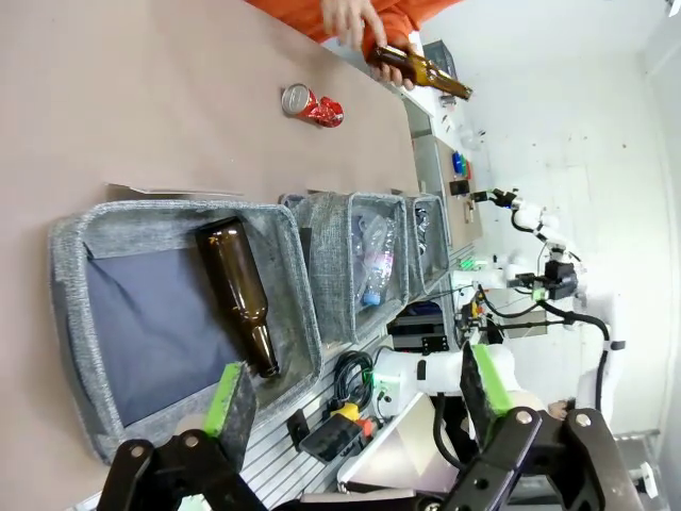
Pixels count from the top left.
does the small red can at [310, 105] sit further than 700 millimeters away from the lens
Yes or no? No
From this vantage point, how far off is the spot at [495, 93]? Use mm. 3097 millimeters
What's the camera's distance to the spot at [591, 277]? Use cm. 85.8 centimeters
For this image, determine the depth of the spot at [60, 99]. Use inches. 10.6 inches
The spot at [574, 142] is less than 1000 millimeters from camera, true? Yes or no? No
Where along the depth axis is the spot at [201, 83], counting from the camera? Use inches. 17.1 inches
